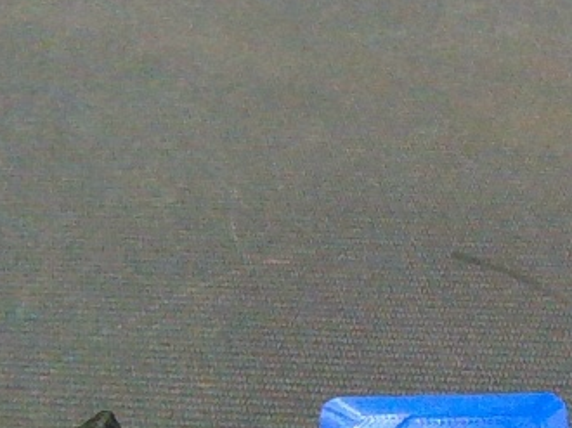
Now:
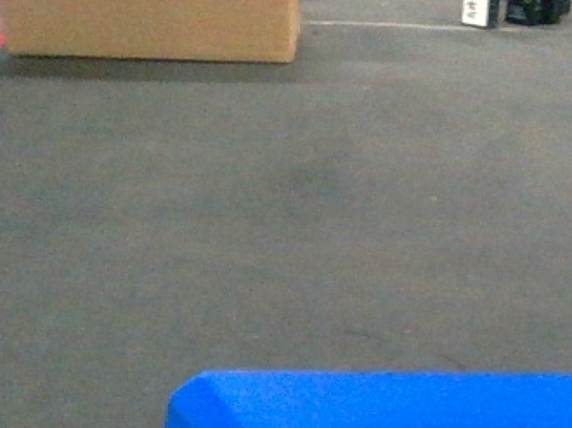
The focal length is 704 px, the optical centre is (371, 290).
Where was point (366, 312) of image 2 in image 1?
[501, 209]
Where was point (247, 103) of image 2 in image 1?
out of view
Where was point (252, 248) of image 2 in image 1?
[288, 39]
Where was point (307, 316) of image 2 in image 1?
[379, 214]
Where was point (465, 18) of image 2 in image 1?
out of view
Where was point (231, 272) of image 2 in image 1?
[242, 97]
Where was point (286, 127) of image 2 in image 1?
out of view
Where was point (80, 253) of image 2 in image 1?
out of view
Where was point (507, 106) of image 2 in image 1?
out of view
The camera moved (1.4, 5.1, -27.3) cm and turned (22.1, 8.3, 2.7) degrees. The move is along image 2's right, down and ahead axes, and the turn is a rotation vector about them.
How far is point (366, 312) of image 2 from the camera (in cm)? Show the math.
Match in image 1: (501, 209)
Lens distortion: small
Corrected for the turn = (501, 209) rotated by (-22.1, -8.3, -2.7) degrees = (401, 481)
Shift in y = 481 - 312 = 169 px
Pixels from centre = 481 - 290 = 191 px
Depth = (focal length × move down - pixels from centre × move ahead) / shift = (704 × 5.1 - 191 × (-27.3)) / 169 = (3590.4 - (-5214.3)) / 169 = 8804.7 / 169 = 52.1 cm
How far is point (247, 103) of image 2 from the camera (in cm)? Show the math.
Match in image 1: out of view, so can't triangulate
Depth by eye ≈ 96.3 cm
